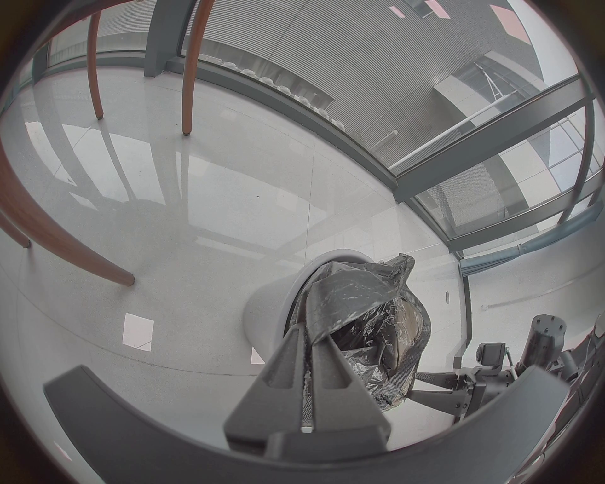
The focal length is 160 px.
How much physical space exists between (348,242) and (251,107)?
1.990ft

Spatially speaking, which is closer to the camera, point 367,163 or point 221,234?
point 221,234

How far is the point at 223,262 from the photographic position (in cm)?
32.4

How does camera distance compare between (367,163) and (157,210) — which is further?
(367,163)

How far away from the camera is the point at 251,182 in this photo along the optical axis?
1.325ft

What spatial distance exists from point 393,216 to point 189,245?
0.918 meters

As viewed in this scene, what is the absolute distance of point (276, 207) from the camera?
0.429 meters

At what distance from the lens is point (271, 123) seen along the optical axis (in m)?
0.508

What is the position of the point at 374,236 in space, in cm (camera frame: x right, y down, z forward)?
(30.8, -2.6, 67.1)

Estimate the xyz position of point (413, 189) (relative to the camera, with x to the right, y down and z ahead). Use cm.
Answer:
(55.8, -26.8, 71.4)

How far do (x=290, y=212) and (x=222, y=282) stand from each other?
255 mm

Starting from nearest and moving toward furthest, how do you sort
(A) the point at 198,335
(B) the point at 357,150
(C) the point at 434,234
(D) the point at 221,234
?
(A) the point at 198,335
(D) the point at 221,234
(B) the point at 357,150
(C) the point at 434,234

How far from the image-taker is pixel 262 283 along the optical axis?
0.359 meters

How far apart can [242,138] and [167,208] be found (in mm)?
297

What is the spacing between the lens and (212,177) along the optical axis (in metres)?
0.347

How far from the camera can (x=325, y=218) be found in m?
0.526

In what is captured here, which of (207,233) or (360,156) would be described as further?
(360,156)

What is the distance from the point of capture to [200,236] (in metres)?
0.308

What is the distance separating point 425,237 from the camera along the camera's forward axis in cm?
108.3

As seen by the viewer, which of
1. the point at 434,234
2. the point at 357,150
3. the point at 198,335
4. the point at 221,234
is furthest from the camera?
the point at 434,234

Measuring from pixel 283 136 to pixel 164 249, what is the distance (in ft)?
1.669

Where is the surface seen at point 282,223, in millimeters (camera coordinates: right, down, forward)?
(-55, -51, 429)

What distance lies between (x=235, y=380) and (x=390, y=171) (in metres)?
1.130
